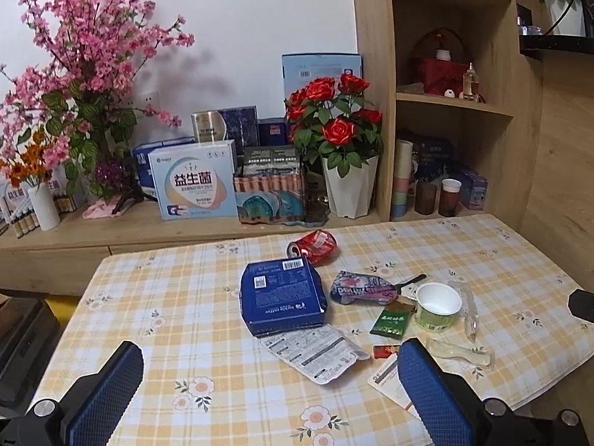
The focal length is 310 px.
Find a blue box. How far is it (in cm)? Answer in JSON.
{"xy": [282, 293], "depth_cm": 53.9}
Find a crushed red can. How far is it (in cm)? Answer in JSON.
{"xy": [316, 245], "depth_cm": 69.0}
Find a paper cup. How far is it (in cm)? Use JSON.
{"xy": [437, 300], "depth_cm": 50.1}
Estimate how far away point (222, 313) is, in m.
0.570
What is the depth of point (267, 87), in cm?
104.5
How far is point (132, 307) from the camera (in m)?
0.597
